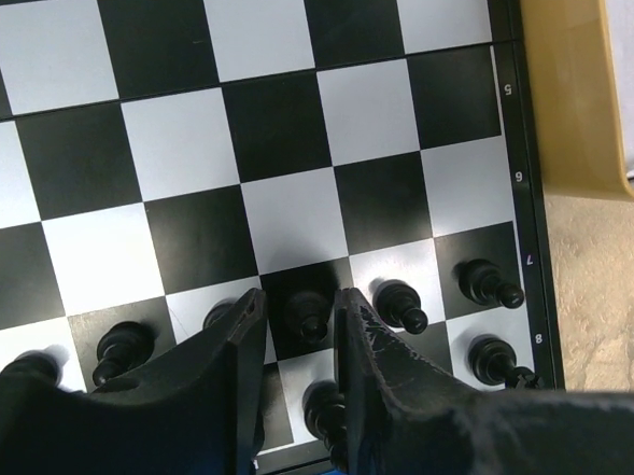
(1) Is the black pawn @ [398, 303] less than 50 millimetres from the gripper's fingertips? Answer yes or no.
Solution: Yes.
